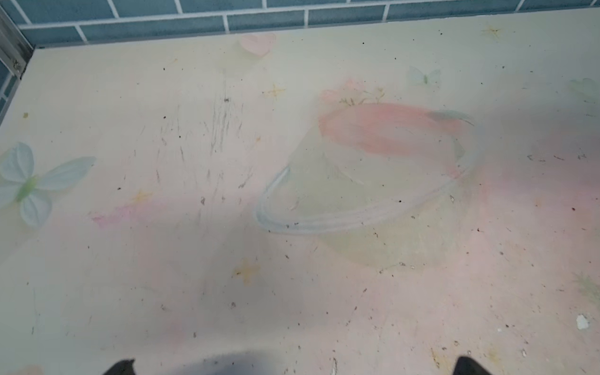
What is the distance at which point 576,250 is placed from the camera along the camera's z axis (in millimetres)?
306

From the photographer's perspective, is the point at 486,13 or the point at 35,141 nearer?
the point at 35,141

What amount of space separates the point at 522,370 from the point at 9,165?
0.54m

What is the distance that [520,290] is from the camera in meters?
0.29

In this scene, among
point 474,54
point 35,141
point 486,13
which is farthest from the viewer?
point 486,13

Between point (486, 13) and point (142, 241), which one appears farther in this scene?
point (486, 13)

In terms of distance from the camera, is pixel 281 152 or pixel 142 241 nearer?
pixel 142 241

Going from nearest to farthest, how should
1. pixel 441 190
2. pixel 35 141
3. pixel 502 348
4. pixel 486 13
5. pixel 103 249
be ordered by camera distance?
pixel 502 348 < pixel 103 249 < pixel 441 190 < pixel 35 141 < pixel 486 13

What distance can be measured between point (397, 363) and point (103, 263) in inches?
10.74

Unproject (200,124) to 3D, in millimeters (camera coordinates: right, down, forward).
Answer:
(-120, -70, 379)

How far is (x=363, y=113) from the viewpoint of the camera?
0.39 meters

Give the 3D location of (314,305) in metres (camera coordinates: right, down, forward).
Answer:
(0.012, 0.096, 0.280)

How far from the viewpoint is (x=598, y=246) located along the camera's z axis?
308 mm

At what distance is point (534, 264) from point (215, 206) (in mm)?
307

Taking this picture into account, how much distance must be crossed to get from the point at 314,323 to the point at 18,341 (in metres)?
0.25

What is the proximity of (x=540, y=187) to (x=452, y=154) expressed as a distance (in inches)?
3.58

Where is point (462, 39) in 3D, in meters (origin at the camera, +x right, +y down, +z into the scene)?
(0.232, -0.199, 0.458)

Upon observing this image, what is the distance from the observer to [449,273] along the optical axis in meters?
0.29

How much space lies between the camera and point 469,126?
379mm

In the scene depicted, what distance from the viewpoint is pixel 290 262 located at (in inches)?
11.70

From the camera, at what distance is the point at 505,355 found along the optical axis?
263 mm

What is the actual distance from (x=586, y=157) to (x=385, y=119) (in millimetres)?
220

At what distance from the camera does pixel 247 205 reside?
32.6cm
